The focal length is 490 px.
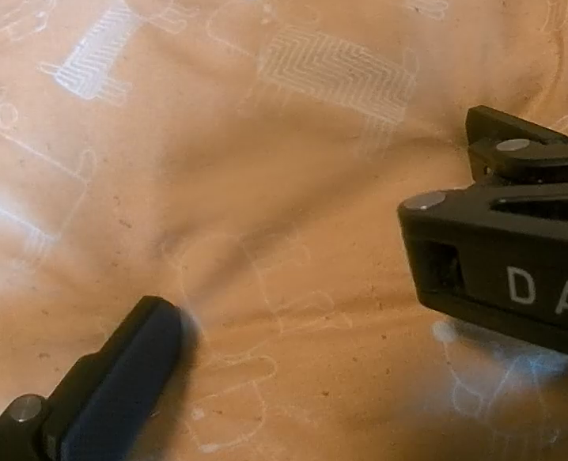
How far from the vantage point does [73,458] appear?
76mm

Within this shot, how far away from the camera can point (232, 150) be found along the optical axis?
0.403ft

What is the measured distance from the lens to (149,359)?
102mm

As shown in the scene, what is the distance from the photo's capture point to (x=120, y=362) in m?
0.09

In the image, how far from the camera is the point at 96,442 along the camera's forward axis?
83 millimetres

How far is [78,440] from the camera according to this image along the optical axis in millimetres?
79

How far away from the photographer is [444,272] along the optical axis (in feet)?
0.27

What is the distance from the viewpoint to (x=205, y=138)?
123mm
